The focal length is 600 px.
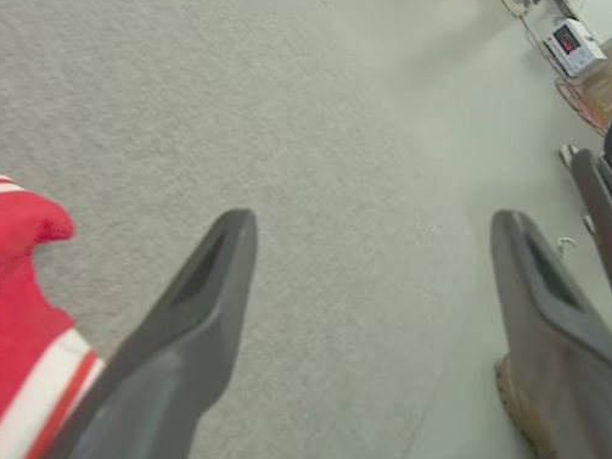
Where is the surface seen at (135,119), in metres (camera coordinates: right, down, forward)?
(-0.078, -0.051, 0.280)

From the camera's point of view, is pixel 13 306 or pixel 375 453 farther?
pixel 375 453

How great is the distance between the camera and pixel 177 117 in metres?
0.300

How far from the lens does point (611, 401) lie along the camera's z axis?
68 millimetres

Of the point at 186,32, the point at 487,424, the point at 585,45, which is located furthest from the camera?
the point at 585,45

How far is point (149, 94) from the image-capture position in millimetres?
294

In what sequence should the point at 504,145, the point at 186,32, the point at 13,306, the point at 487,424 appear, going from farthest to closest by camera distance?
the point at 504,145 > the point at 487,424 > the point at 186,32 > the point at 13,306

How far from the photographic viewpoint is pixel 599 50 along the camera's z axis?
9.820 ft

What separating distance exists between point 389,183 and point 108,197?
22.5 cm

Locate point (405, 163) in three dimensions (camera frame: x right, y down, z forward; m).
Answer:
(0.078, -0.051, 0.456)

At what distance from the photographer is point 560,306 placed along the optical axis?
80 millimetres

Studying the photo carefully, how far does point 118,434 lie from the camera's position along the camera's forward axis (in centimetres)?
7.0

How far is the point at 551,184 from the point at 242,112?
1.925 metres

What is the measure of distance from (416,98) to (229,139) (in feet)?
4.797

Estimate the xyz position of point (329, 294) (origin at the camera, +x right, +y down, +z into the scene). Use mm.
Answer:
(13, 34, 320)

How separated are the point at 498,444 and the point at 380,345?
725 millimetres

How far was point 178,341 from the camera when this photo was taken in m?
0.080

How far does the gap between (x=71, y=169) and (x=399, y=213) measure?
233 mm

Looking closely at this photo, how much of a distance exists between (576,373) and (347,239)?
0.923 feet

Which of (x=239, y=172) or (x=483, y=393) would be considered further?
(x=483, y=393)

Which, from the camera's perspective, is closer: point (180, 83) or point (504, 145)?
point (180, 83)

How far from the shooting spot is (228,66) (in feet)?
1.163

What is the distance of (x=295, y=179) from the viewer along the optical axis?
346 mm
